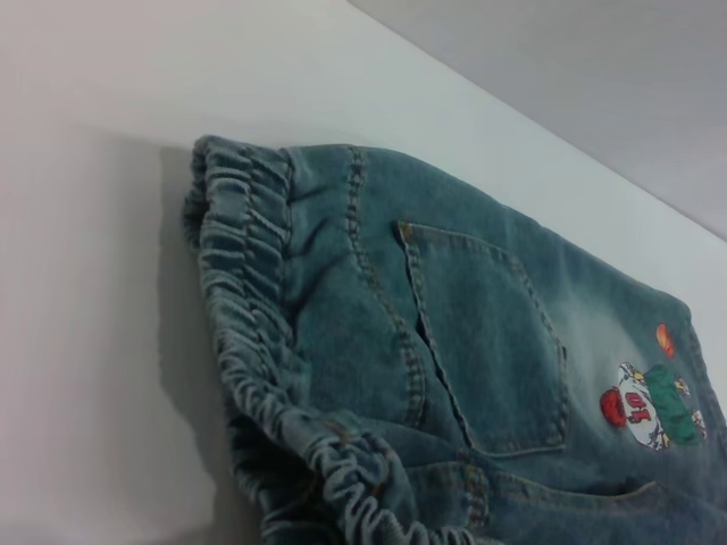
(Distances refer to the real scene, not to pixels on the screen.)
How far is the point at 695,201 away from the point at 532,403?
41.4 cm

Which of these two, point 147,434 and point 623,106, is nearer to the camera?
point 147,434

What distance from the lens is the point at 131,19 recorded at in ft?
0.99

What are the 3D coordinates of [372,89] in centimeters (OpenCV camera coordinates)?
(1.0, -11.2, 41.4)

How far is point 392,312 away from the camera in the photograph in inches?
12.33

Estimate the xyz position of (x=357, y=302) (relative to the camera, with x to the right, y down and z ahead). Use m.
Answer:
(0.001, 0.011, 0.303)

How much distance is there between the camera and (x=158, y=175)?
281mm

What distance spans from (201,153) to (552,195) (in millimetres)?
339

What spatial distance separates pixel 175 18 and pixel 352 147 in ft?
0.33

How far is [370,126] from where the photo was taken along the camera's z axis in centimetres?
39.8

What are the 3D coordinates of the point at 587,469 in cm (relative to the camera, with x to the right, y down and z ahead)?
(13.7, 11.4, 41.1)

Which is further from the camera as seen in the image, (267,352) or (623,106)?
(623,106)

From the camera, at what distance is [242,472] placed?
0.24 m

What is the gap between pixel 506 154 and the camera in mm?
506

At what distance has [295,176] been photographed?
0.30 metres

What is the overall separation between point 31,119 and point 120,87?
0.144ft

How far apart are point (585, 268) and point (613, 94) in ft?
0.44

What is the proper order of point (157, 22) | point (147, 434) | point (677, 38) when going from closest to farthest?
point (147, 434) < point (157, 22) < point (677, 38)

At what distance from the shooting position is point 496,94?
52.5 centimetres

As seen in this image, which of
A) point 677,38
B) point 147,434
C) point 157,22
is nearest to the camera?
point 147,434

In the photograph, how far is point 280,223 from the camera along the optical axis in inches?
11.36

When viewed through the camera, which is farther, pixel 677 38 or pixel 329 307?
pixel 677 38

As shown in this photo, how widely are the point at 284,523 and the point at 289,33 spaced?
0.26m
